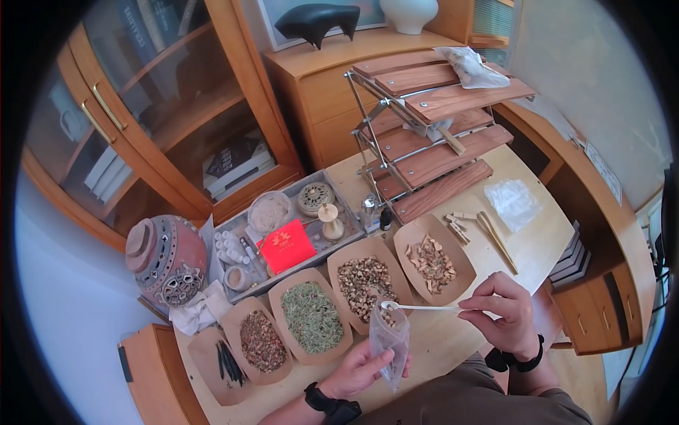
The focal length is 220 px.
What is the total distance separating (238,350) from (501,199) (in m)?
0.67

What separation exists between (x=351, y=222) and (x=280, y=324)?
24.7 cm

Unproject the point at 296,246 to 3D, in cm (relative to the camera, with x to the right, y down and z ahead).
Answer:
(-9.7, 5.3, 40.5)

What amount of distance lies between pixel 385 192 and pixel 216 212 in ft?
1.89

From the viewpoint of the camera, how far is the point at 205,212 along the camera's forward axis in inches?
24.20

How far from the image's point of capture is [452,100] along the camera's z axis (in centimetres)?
20.9

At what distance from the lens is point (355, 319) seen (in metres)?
0.35

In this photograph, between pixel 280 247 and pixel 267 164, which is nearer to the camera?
pixel 280 247

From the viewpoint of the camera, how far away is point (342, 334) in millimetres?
351

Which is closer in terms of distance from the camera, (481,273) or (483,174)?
(481,273)

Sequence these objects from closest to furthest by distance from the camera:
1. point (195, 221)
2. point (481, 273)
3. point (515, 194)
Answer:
point (481, 273), point (515, 194), point (195, 221)

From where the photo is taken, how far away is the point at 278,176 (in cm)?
70.7

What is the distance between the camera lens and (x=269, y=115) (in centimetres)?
51.4

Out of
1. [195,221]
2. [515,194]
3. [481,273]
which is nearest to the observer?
[481,273]

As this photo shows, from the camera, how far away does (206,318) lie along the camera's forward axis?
373mm

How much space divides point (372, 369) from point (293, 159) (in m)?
0.61

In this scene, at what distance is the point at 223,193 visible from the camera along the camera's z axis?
26.32 inches

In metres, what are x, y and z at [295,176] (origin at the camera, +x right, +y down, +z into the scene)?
(-0.187, -0.153, 0.753)

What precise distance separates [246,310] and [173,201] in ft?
1.43

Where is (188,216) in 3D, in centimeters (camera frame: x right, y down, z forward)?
(-53.6, -0.9, 59.6)

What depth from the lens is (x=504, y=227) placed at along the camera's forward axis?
408mm

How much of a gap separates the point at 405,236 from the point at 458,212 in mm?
139
